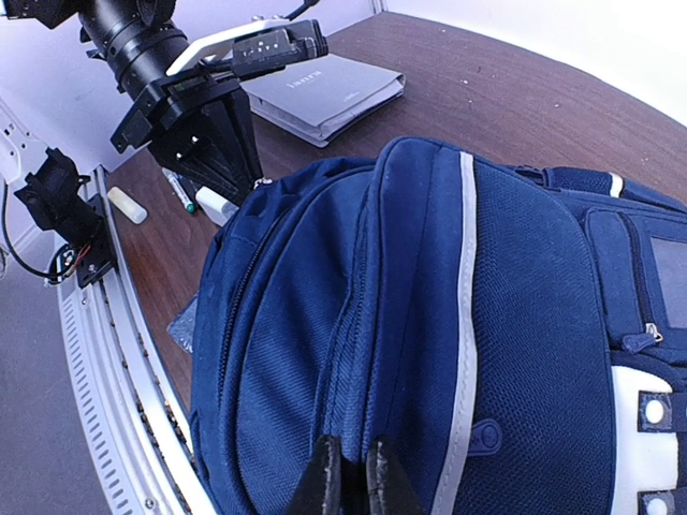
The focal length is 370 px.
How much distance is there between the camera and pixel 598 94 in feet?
1.364

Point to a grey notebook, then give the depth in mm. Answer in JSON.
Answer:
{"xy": [323, 90], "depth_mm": 471}

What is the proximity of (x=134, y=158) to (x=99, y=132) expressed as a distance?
0.105 meters

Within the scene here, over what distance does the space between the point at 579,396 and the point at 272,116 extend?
0.496 metres

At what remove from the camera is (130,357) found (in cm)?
33.0

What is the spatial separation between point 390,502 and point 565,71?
24.76 inches

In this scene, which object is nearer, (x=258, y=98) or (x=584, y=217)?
(x=584, y=217)

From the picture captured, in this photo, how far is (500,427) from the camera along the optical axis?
0.138 metres

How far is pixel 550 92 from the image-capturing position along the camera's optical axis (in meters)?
0.433

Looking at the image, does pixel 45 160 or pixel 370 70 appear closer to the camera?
pixel 45 160

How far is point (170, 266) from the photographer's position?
389mm

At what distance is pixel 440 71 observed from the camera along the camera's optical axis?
0.507m

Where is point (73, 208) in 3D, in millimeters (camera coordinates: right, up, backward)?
(-378, 64, -399)

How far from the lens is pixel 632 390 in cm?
16.6

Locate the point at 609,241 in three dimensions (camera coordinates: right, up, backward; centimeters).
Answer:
(20.2, 1.0, -23.3)

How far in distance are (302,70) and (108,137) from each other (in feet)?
1.302

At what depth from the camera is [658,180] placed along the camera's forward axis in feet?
1.027

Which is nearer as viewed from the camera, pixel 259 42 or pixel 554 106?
pixel 259 42
